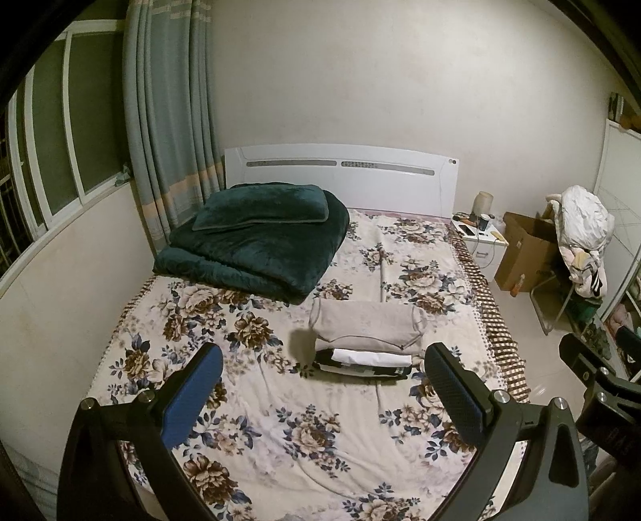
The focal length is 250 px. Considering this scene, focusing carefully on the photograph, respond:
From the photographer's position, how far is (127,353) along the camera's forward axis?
0.676 metres

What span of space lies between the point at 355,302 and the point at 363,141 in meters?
1.221

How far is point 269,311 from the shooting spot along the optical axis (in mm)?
893

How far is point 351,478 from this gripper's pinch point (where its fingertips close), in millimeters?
576

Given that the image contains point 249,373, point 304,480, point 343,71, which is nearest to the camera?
point 304,480

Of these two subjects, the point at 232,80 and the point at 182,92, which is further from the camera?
the point at 232,80

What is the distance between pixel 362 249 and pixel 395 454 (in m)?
0.944

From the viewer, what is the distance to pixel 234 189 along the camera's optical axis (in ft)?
3.999

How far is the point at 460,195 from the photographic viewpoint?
5.030 ft

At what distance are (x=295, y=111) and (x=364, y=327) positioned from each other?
1447 millimetres

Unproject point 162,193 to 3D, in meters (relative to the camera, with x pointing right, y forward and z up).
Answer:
(-0.895, 1.143, 0.435)

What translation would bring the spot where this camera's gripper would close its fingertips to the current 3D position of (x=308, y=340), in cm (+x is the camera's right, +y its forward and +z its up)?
(-3.7, 67.0, -20.4)

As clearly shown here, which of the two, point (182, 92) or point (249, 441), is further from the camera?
point (182, 92)

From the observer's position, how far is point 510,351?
682 millimetres

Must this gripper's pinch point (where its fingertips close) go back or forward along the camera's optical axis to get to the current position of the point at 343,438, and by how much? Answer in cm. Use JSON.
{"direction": "forward", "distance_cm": 40.4}

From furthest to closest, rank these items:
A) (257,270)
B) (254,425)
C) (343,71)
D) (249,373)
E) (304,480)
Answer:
(343,71), (257,270), (249,373), (254,425), (304,480)

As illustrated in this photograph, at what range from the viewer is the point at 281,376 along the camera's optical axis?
0.698m

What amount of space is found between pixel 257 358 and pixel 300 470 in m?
0.384

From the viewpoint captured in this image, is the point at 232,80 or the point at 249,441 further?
the point at 232,80

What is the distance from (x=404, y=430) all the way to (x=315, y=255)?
72.0 cm

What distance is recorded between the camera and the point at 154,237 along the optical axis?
116.7 centimetres

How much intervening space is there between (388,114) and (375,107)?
91 millimetres

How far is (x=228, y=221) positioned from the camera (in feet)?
3.456

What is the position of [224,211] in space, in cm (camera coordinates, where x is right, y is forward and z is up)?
(-45.1, 107.5, 27.3)

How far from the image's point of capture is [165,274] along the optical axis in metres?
1.028

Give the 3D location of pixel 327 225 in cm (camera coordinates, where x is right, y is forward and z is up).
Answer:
(3.5, 113.9, 20.9)

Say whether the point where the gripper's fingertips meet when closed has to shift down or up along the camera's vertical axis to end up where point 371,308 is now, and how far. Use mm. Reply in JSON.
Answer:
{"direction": "down", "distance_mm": 75}
